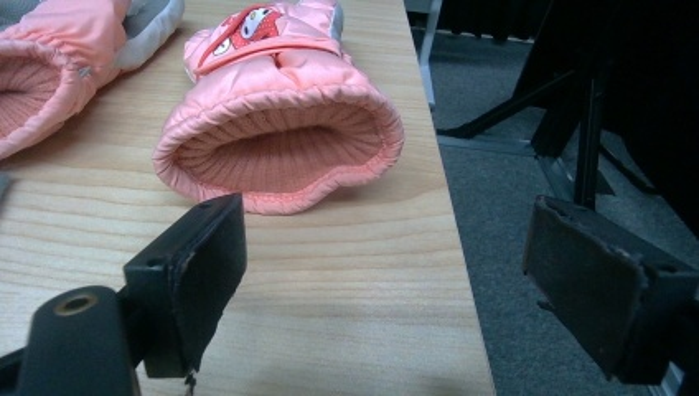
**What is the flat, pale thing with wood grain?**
It is a tabletop with a light wood-grain surface.

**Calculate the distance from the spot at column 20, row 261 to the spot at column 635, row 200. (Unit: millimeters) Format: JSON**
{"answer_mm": 1426}

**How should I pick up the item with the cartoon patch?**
Gently pinch its padded cuff

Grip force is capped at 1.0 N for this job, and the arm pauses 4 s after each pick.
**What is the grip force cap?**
The grip force is capped at 1.0 N.

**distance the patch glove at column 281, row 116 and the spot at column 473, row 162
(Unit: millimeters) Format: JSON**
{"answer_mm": 1166}

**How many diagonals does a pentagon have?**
A pentagon has five diagonals.

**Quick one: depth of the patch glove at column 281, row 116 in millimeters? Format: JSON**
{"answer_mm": 129}

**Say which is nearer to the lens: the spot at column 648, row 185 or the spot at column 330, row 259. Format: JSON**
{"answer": "spot at column 330, row 259"}

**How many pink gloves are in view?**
Two pink gloves

